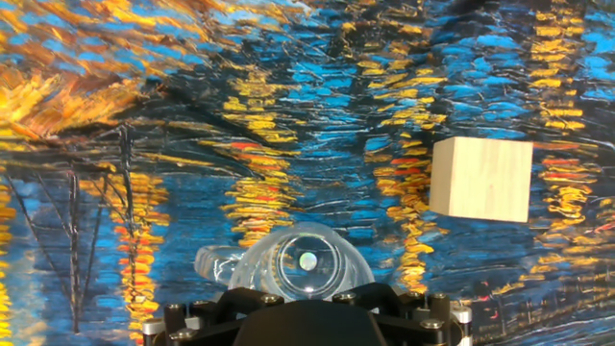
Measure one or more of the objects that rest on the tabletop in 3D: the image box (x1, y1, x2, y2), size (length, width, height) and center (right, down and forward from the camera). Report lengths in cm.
1. light wooden block: [430, 137, 532, 222], [6.4, 6.1, 5.7], [13.8, 0.5, 35.9] cm

